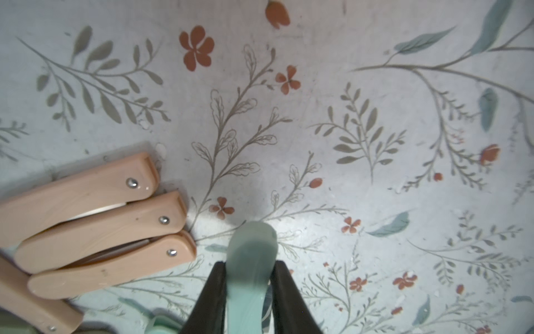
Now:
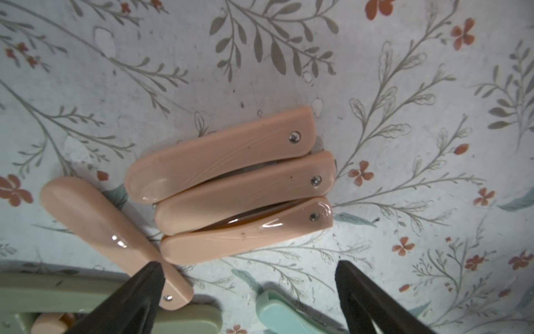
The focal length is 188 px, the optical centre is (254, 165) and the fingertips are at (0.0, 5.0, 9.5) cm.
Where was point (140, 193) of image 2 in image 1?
out of view
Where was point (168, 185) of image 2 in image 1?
[19, 231]
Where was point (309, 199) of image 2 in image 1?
[163, 236]
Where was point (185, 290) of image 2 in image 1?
[70, 320]
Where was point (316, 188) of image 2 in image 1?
[167, 226]
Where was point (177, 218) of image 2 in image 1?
[35, 260]
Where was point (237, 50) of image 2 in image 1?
[68, 103]
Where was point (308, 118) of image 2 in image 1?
[140, 165]
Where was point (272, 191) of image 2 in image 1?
[123, 231]
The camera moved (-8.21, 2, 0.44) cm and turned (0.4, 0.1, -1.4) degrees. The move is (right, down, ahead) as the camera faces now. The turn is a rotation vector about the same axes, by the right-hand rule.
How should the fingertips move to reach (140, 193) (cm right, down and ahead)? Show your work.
Same point in image 1: out of view, so can't triangulate
Depth by eye ~ 9.5 cm
Right of the camera = (x - centre x) * depth / focal length = (140 - 254) * 9.5 / 188 = -5.8 cm
Down from the camera = (y - centre y) * depth / focal length = (193 - 165) * 9.5 / 188 = 1.4 cm
From the fingertips = (right, down, depth) - fingertips = (-5.8, 1.4, 9.5) - (0.0, 5.0, 9.5) = (-5.8, -3.6, 0.0) cm
Between the fingers? no
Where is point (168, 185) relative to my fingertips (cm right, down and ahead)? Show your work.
Same point in image 1: (19, 231)
Lens distortion: small
Without the rotation = (19, 231) rotated by (-0.4, -0.1, 1.4) degrees = (16, 227)
Shift in x = 16 - 168 = -152 px
Pixels from centre = 16 - 254 = -238 px
Depth = (focal length * move right - pixels from centre * move ahead) / shift = (188 * (-8.21) - (-238) * 0.44) / (-152) = (-1543.48 - (-104.72)) / (-152) = -1438.76 / (-152) = 9.5 cm
Right of the camera = (x - centre x) * depth / focal length = (168 - 254) * 9.5 / 188 = -4.3 cm
Down from the camera = (y - centre y) * depth / focal length = (185 - 165) * 9.5 / 188 = 1.0 cm
From the fingertips = (right, down, depth) - fingertips = (-4.3, 1.0, 9.5) - (0.0, 5.0, 9.5) = (-4.3, -4.0, 0.0) cm
Between the fingers? no
